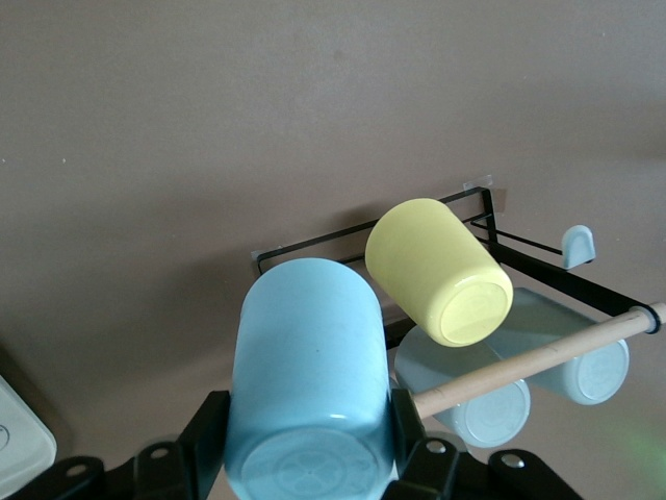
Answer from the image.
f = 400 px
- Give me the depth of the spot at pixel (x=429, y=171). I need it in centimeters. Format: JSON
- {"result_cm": 37.7}
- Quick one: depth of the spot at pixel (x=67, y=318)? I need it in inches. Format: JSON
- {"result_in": 13.1}
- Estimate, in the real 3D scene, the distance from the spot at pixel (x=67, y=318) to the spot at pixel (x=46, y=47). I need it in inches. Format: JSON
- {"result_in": 8.1}
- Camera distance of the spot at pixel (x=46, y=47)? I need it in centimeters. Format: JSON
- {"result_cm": 28.1}
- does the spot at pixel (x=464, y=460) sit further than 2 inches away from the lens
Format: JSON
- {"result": true}
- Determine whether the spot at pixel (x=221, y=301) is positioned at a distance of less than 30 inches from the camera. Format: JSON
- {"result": true}
